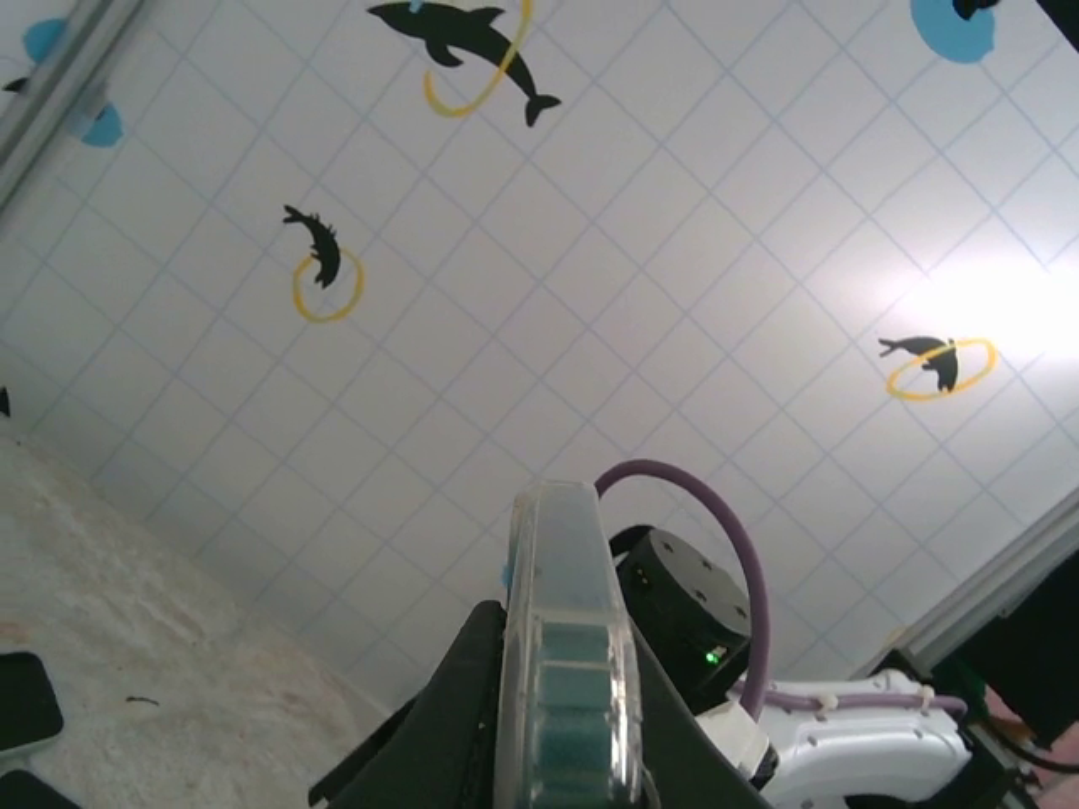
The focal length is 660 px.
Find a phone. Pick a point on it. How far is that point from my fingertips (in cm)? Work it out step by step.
Where the fingertips would meet: pixel (546, 635), depth ≈ 9.6 cm
Phone: pixel (31, 720), depth ≈ 43.4 cm
Ahead = object depth − fingertip depth = 43.4 − 9.6 = 33.8 cm
Right of the fingertips ≈ -33.8 cm
Down from the fingertips ≈ 17.5 cm
Distance = √(ahead² + right² + down²) = √(33.8² + (-33.8)² + 17.5²) = 50.9 cm
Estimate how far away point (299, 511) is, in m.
0.721
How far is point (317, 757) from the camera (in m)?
0.590
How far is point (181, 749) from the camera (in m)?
0.505
